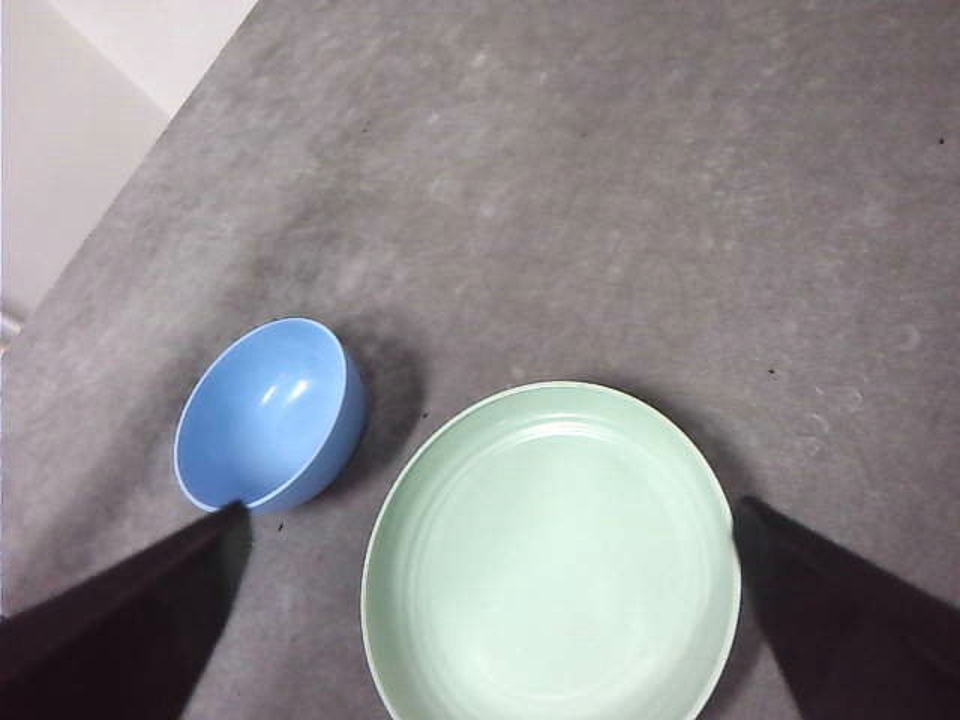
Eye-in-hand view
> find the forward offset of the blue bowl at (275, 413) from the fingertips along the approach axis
I'd say 34.5 cm.
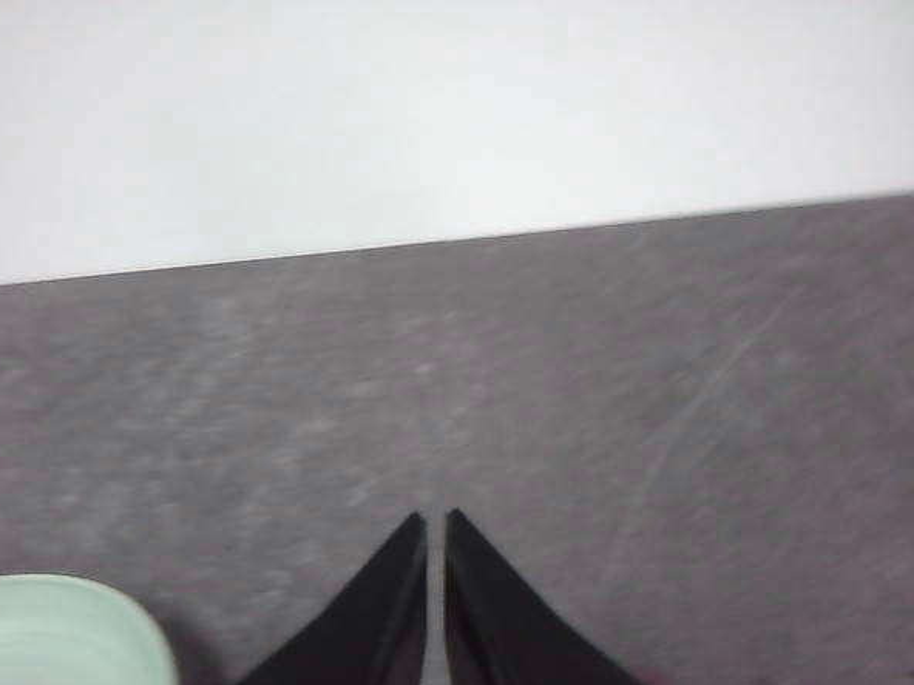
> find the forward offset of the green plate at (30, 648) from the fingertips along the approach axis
I'd say 12.2 cm.
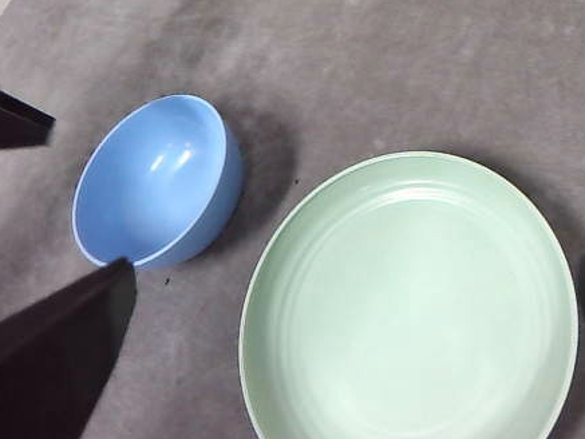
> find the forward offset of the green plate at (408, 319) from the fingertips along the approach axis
I'd say 18.7 cm.
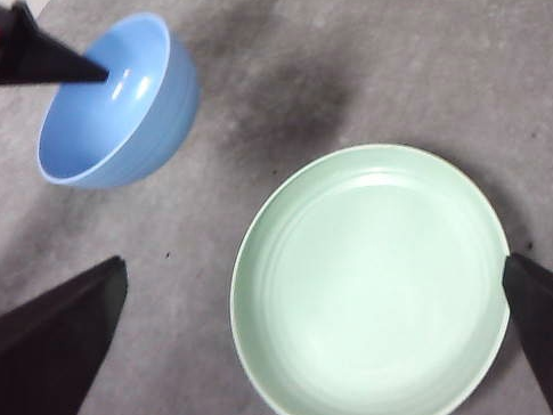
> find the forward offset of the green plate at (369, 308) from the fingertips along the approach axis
I'd say 18.8 cm.
